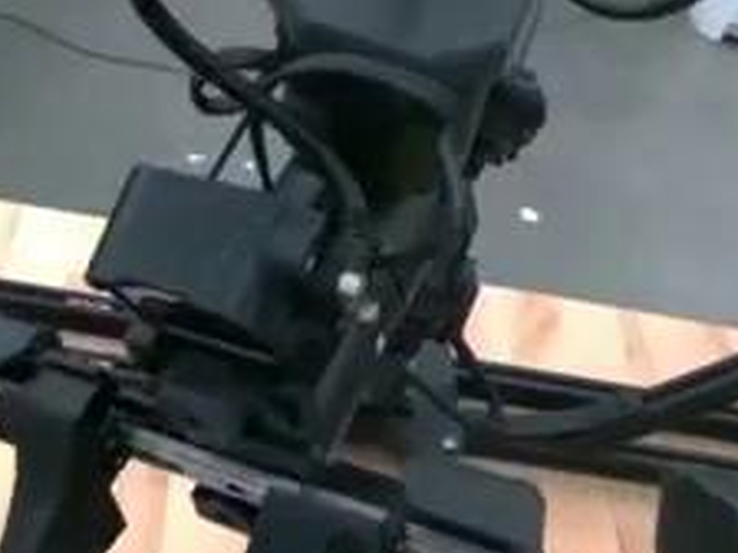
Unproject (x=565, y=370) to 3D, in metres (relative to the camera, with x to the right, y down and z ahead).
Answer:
(0.138, 0.069, 0.804)

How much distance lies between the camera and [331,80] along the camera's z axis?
27.6cm

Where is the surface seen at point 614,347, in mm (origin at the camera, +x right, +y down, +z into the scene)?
(181, 55, 842)

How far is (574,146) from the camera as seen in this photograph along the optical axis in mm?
2972

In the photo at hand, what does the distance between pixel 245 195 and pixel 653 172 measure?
110.65 inches

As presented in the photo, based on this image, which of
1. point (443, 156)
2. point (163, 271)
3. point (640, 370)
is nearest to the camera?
point (163, 271)

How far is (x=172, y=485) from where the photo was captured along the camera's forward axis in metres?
0.622

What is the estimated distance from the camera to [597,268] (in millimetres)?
2526

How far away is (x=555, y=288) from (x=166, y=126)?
0.982 metres

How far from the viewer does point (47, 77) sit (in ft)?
8.586

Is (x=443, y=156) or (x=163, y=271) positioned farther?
(x=443, y=156)

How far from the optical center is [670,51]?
3666 millimetres

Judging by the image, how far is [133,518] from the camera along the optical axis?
1.950 ft

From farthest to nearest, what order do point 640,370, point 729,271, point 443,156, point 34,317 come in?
point 729,271 > point 640,370 > point 34,317 > point 443,156

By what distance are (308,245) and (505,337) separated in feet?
1.872

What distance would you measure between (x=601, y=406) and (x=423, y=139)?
1.509 ft

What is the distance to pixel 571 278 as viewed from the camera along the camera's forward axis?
2474mm

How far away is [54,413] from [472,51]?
0.474 ft

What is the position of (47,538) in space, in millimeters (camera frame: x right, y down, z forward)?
(-87, 71, 278)

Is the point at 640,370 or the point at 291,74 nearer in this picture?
the point at 291,74

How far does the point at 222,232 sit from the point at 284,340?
0.032 m

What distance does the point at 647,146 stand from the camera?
3071 mm

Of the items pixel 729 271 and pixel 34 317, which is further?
pixel 729 271
